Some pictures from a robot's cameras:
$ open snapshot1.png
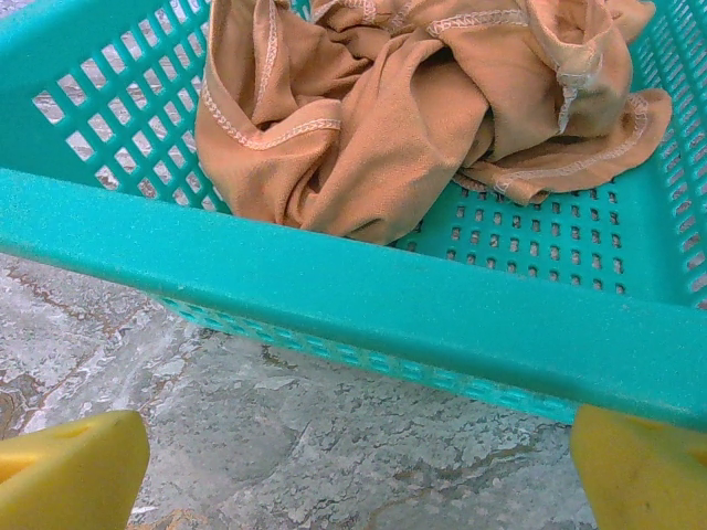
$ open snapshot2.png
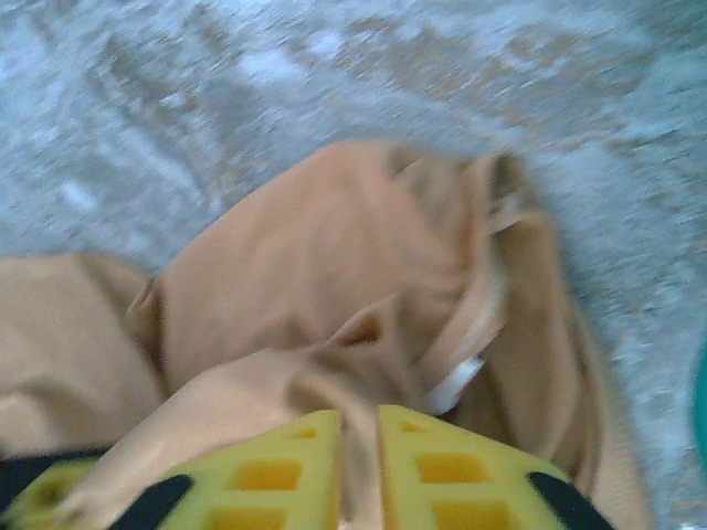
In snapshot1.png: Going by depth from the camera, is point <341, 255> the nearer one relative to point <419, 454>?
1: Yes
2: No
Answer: 1
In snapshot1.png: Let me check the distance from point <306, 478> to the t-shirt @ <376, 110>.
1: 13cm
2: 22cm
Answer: 1
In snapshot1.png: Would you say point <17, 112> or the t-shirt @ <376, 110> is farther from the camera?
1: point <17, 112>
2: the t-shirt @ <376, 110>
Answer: 2
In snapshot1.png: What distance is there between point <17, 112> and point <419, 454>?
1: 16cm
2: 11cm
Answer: 1
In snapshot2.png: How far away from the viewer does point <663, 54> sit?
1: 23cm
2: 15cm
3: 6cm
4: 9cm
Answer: 2
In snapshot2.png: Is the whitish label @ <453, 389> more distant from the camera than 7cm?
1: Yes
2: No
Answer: 1
